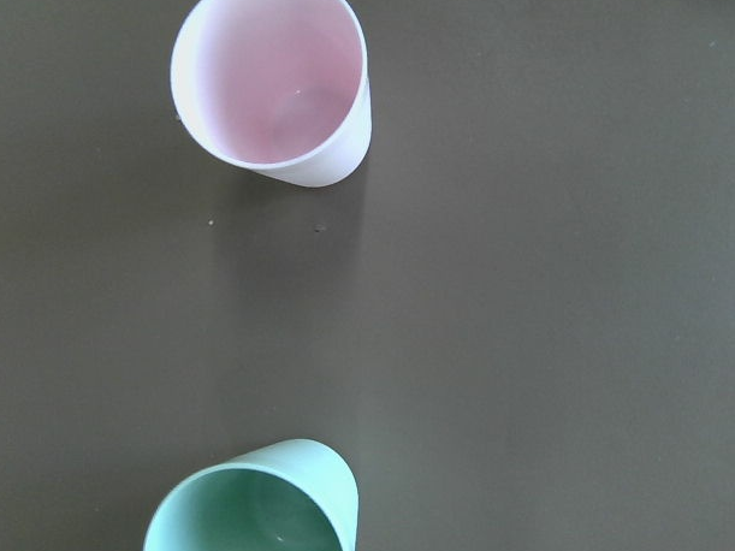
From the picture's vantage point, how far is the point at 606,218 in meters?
0.267

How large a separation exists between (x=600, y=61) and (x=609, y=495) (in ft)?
0.684

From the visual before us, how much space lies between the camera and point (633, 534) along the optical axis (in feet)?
0.846

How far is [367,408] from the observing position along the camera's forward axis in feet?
0.916

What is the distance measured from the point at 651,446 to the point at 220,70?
25.9cm

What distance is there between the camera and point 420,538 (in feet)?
0.892

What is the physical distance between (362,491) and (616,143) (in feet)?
0.694

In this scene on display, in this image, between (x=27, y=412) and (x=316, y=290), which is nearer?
(x=316, y=290)

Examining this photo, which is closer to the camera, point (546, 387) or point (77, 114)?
point (546, 387)

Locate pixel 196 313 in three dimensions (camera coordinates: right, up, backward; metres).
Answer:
(-0.090, -0.020, -0.295)

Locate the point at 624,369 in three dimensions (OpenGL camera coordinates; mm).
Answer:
(122, -45, -262)

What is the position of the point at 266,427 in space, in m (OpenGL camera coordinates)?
(-0.052, -0.078, -0.286)

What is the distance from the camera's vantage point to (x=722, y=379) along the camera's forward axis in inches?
10.07

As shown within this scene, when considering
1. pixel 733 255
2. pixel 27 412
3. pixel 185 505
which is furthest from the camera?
pixel 27 412

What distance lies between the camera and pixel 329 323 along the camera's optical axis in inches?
11.20

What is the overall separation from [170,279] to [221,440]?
8.9 cm

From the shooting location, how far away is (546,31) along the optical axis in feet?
0.906

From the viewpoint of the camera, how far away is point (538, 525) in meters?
0.264

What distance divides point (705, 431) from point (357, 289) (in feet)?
0.580

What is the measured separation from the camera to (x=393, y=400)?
0.278 meters

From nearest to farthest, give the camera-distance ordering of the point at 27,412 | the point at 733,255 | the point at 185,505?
the point at 185,505, the point at 733,255, the point at 27,412

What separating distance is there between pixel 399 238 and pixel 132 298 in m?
0.147

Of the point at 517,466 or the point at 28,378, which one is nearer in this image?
the point at 517,466
